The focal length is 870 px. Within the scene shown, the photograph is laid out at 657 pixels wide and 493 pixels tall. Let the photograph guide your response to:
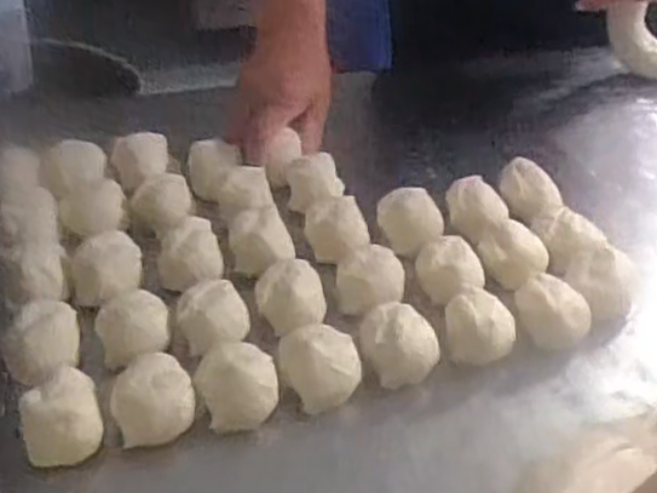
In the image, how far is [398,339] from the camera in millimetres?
555

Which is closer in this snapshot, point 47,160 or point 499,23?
point 47,160

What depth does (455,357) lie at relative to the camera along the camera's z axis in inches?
22.96

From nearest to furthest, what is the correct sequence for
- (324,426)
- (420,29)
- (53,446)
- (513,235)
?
(53,446), (324,426), (513,235), (420,29)

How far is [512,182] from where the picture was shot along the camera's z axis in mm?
706

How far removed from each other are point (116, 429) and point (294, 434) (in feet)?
0.349

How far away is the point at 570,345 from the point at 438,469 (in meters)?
0.143

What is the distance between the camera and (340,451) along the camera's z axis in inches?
20.93

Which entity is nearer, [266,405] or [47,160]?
[266,405]

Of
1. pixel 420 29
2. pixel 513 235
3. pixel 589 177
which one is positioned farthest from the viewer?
pixel 420 29

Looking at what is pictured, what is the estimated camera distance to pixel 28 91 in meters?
1.274

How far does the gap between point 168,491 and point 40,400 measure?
0.088 metres

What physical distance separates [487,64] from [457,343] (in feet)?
1.432

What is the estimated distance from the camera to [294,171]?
695mm

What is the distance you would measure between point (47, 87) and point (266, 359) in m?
0.898

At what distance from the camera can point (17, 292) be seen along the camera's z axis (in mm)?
594

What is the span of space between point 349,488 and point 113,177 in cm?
33.5

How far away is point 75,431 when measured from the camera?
492mm

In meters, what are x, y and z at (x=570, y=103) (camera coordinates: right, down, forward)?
(0.262, -0.155, 0.942)

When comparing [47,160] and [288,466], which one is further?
[47,160]

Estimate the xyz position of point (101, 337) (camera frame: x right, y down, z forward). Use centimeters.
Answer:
(-14.6, 5.8, 56.4)

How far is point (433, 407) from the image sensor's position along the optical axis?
558mm

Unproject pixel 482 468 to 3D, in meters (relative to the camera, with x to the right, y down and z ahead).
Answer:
(0.091, 0.130, 0.517)
